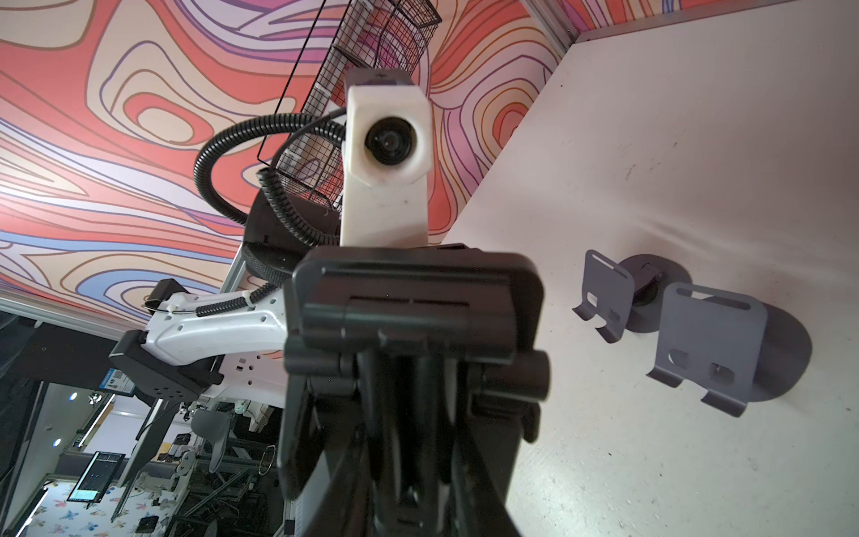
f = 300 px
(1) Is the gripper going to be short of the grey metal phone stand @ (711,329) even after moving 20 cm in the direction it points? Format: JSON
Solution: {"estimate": false}
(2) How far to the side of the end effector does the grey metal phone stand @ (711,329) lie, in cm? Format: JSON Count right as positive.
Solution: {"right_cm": 22.7}
